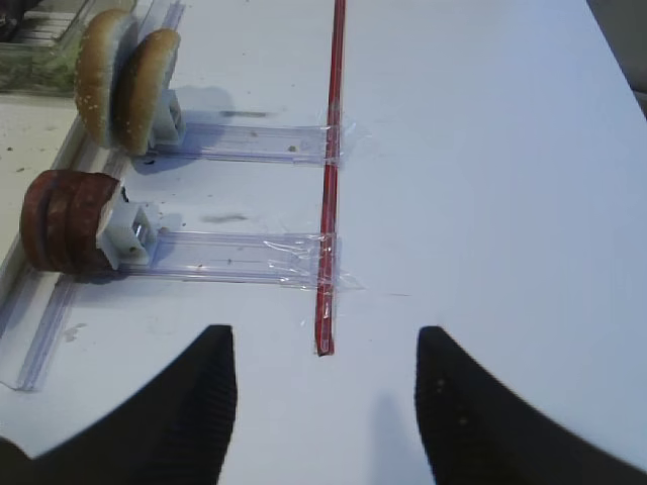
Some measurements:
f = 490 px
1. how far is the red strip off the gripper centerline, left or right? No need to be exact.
right by 4 mm
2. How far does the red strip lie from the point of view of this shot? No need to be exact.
about 364 mm
